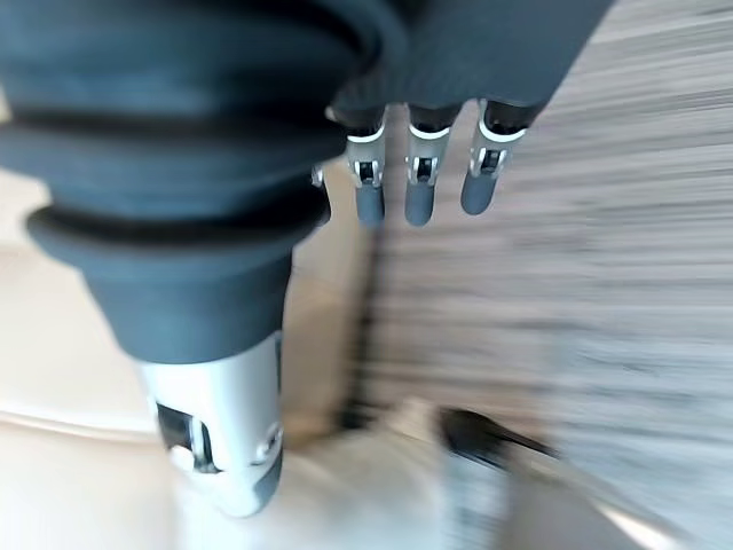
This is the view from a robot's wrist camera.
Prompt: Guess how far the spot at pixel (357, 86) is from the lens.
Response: About 70 mm from the camera.

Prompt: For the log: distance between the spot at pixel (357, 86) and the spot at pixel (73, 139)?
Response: 49 mm

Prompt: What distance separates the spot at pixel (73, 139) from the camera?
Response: Its depth is about 41 mm.

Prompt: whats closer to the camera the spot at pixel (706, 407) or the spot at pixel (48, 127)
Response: The spot at pixel (48, 127) sits closer.

